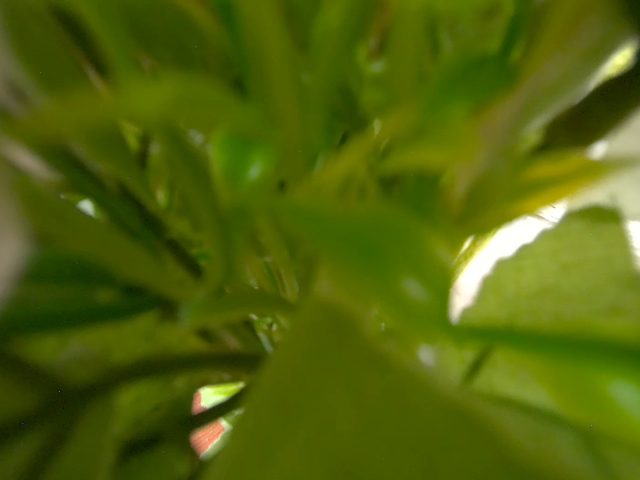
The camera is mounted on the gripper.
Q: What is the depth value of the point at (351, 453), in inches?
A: Close to 2.1 in.
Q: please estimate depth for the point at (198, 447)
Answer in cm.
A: That's 13.0 cm.
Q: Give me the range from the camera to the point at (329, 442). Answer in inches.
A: About 2.1 in.
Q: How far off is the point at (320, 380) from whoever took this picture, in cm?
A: Approximately 6.0 cm.
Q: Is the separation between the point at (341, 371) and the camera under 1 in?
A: no
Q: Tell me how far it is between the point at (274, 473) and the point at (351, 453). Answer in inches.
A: Somewhere around 0.5 in.
